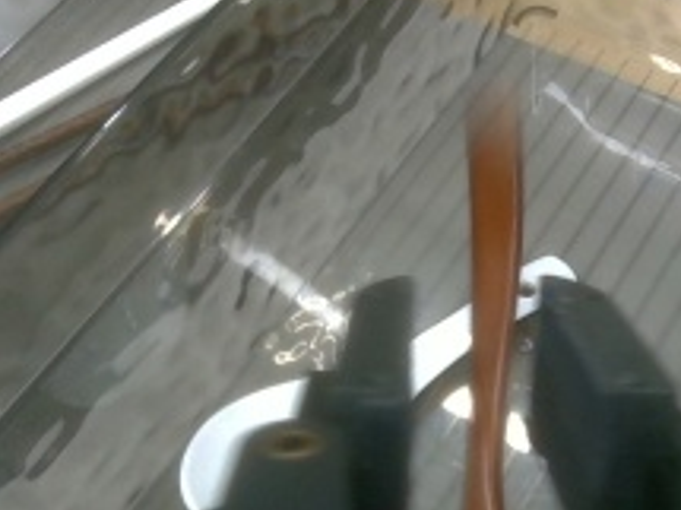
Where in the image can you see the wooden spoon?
(483, 381)

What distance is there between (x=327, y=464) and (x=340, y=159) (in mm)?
200

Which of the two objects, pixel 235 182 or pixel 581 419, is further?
pixel 235 182

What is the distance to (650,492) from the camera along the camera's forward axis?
2.65 inches

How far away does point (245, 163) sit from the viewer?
24.4 centimetres

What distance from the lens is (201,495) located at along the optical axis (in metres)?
0.191

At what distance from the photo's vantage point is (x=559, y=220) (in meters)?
0.233

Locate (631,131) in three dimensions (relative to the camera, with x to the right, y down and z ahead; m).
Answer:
(0.106, -0.045, 0.242)

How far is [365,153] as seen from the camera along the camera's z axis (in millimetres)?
258

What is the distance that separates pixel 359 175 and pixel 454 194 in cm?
3.6

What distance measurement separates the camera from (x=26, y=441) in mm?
166

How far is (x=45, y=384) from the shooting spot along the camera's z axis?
163 millimetres

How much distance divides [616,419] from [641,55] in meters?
0.220

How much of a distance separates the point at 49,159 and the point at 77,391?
0.147 metres

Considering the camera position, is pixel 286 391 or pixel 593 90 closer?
pixel 286 391

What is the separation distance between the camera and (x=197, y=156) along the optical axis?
223 mm

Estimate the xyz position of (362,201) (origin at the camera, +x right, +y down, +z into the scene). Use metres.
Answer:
(0.009, -0.019, 0.251)
